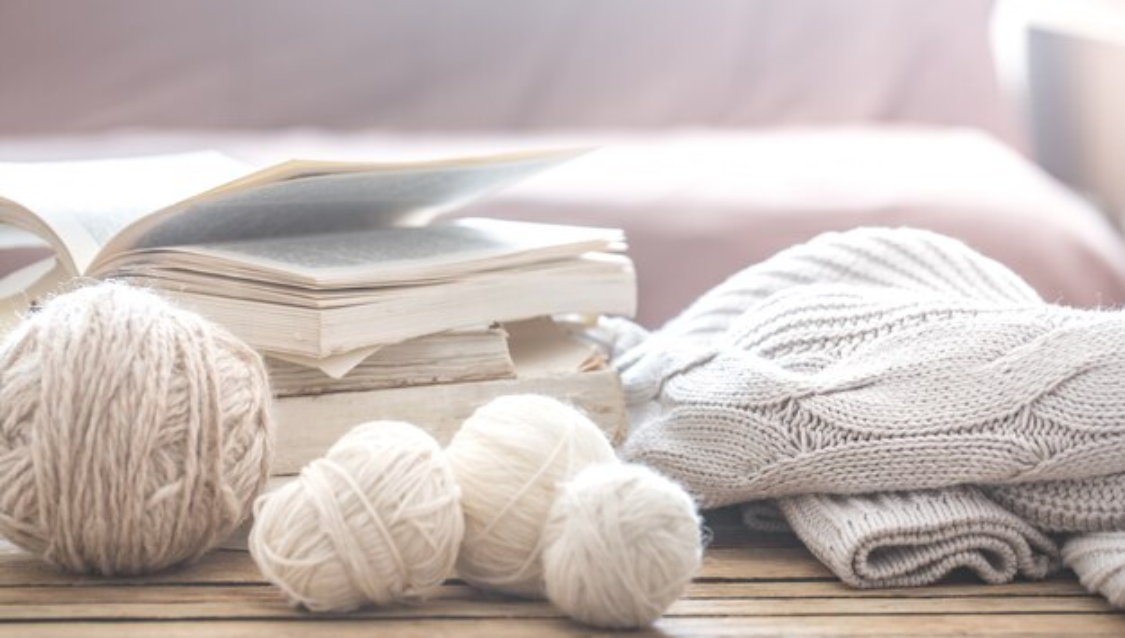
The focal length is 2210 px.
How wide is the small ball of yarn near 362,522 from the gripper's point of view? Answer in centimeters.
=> 6.0
